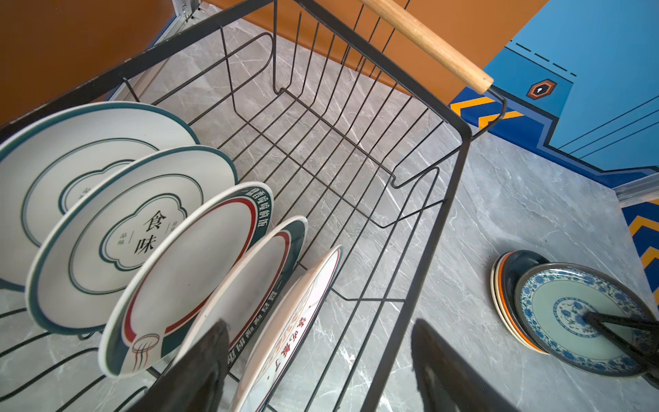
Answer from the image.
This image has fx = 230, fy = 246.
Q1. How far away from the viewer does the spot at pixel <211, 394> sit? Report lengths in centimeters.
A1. about 8.0 cm

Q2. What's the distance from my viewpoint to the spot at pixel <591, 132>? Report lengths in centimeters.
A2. about 54.7 cm

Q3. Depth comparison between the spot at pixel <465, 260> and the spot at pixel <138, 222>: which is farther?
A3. the spot at pixel <465, 260>

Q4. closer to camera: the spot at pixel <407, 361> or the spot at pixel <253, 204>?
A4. the spot at pixel <253, 204>

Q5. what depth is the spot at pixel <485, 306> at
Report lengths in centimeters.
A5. about 39.0 cm

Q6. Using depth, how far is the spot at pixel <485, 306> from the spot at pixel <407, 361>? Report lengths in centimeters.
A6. about 17.6 cm

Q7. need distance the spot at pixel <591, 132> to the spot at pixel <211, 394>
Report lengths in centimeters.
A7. about 85.3 cm

